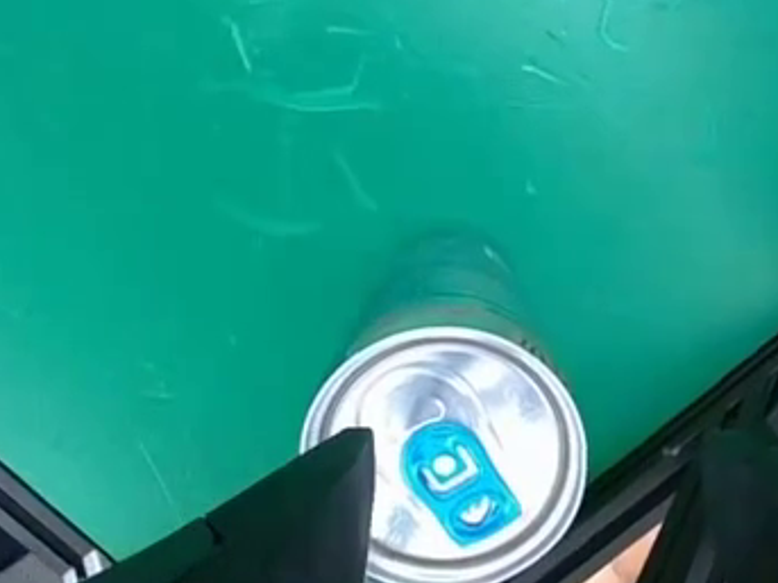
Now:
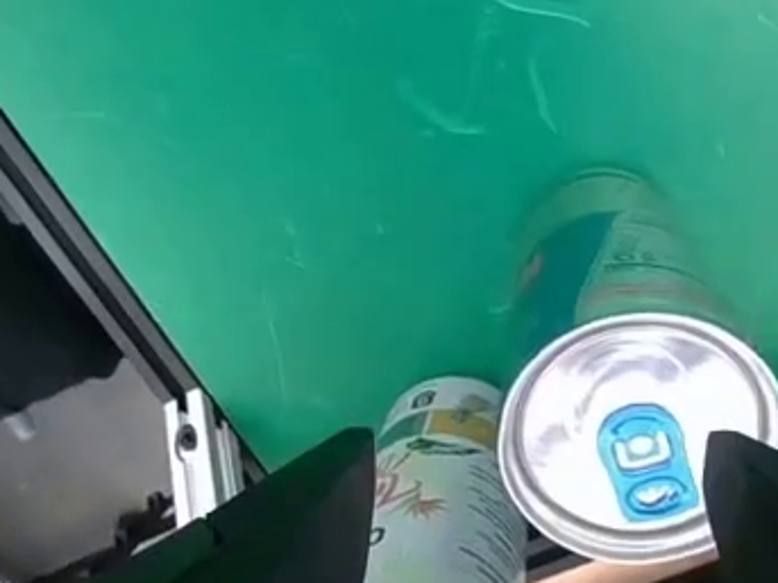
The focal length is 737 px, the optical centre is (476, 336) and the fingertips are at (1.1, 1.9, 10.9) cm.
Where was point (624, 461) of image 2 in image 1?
[435, 485]
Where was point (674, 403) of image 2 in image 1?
[467, 416]
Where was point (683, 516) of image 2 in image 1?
[513, 528]
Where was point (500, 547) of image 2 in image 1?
out of view
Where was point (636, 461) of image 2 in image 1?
[446, 483]
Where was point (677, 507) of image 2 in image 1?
[501, 520]
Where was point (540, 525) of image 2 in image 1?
[375, 573]
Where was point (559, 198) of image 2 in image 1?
[392, 268]
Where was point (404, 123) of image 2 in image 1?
[236, 237]
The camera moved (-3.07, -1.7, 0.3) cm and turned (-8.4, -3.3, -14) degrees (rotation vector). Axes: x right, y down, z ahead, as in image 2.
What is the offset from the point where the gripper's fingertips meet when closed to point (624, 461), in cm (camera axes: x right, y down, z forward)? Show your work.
In image 1: (435, 485)
Lens distortion: small
With the camera's turn undone = (435, 485) rotated by (8.4, 3.3, 14) degrees = (456, 367)
Shift in x = 456 - 624 = -168 px
Pixels from centre = 456 - 476 = -20 px
Depth = (focal length · move right - pixels from centre · move ahead) / shift = (737 · (-3.07) - (-20) · 0.3) / (-168) = (-2262.59 - (-6)) / (-168) = -2256.59 / (-168) = 13.4 cm
Right of the camera = (x - centre x) · depth / focal length = (624 - 476) · 13.4 / 737 = 2.7 cm
Down from the camera = (y - centre y) · depth / focal length = (461 - 336) · 13.4 / 737 = 2.3 cm
Offset = (right, down, depth) - fingertips = (2.7, 2.3, 13.4) - (1.1, 1.9, 10.9) = (1.6, 0.4, 2.5) cm
Between the fingers? no
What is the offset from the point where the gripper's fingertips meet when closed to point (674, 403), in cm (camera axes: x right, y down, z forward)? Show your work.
In image 1: (467, 416)
Lens distortion: small
With the camera's turn undone = (467, 416) rotated by (8.4, 3.3, 14) degrees = (503, 309)
Shift in x = 503 - 674 = -171 px
Pixels from centre = 503 - 476 = 27 px
Depth = (focal length · move right - pixels from centre · move ahead) / shift = (737 · (-3.07) - 27 · 0.3) / (-171) = (-2262.59 - 8.1) / (-171) = -2270.69 / (-171) = 13.3 cm
Right of the camera = (x - centre x) · depth / focal length = (674 - 476) · 13.3 / 737 = 3.6 cm
Down from the camera = (y - centre y) · depth / focal length = (403 - 336) · 13.3 / 737 = 1.2 cm
Offset = (right, down, depth) - fingertips = (3.6, 1.2, 13.3) - (1.1, 1.9, 10.9) = (2.5, -0.7, 2.4) cm
Between the fingers? no
